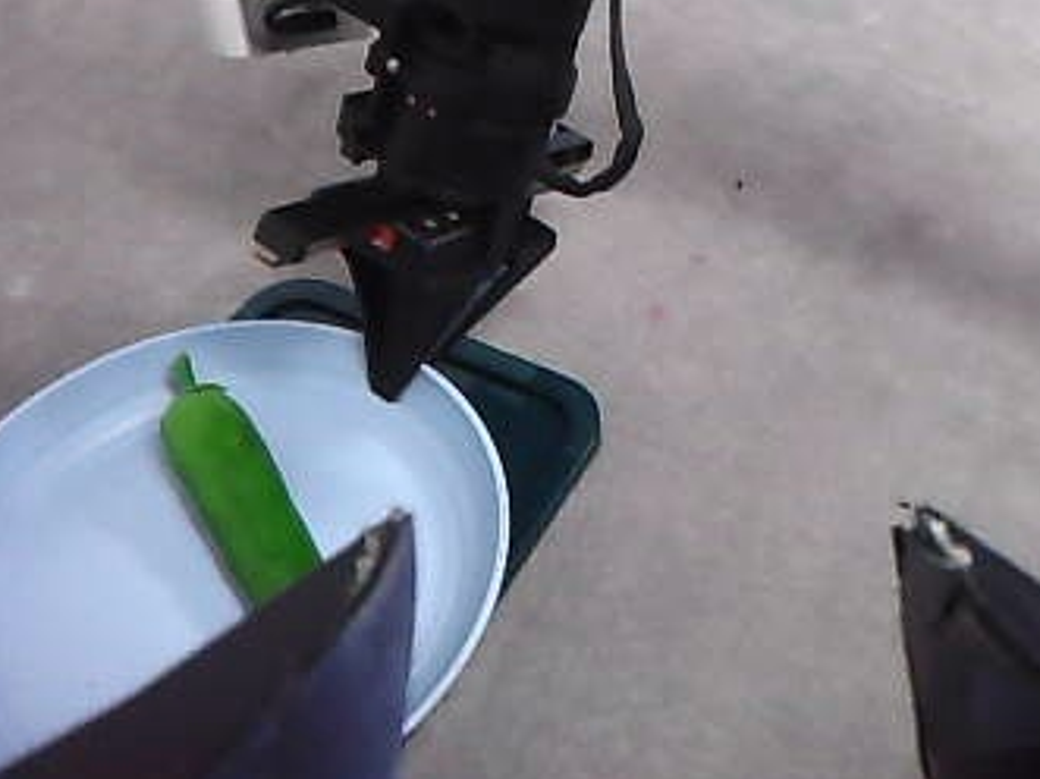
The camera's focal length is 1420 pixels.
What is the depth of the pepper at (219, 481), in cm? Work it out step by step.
Real span ~ 3.1 cm
Edges: (187, 498), (271, 456)
Span in pixels = sqrt((271 - 187)**2 + (498 - 456)**2) = 94 px
Depth = focal length * real span / span in pixels = 1420 * 3.1 / 94 = 46.8 cm
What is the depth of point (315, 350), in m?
0.533
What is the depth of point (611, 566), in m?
0.508
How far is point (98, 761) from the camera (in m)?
0.086
